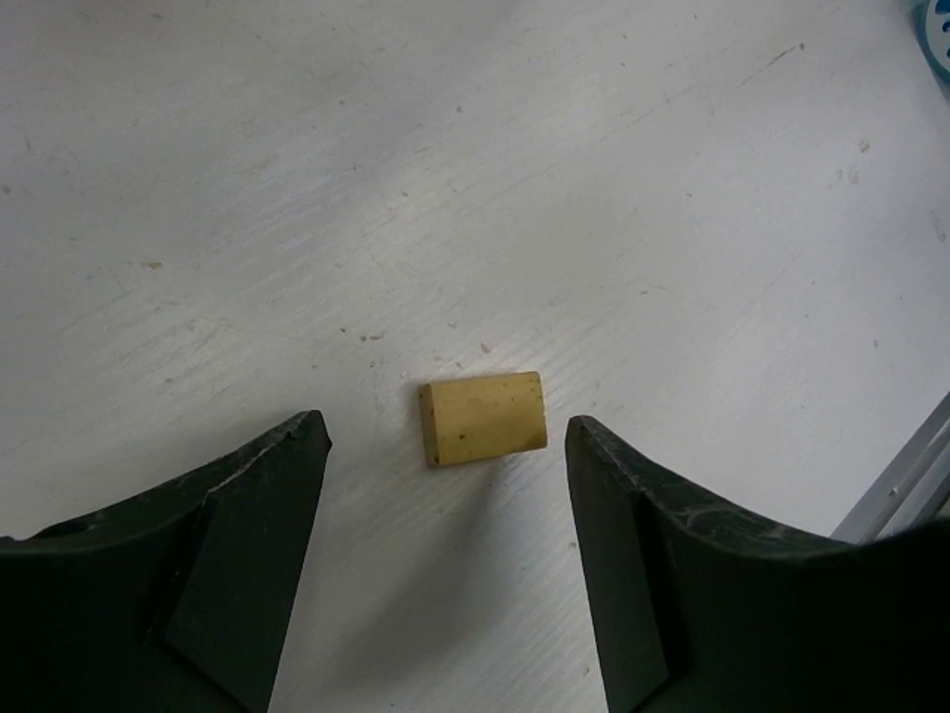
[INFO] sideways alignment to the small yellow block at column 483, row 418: 10 millimeters to the right
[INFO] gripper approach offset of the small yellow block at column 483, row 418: 6 millimeters
